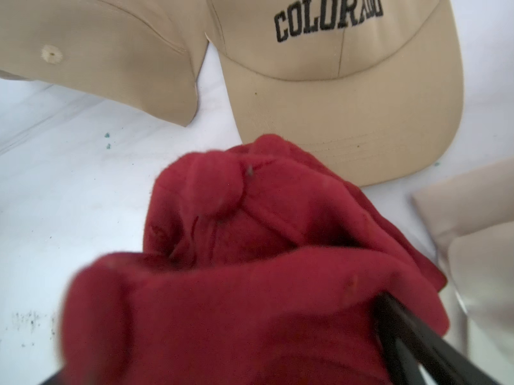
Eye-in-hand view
Prompt: Would taping a card over the left half of the image leave the brim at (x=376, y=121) mostly uncovered? Answer in JSON.
Response: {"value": "yes"}

Prompt: Would turning the camera to the right make the tan cap at (x=344, y=74) drift toward the edge of the frame? Answer in JSON.
Response: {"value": "no"}

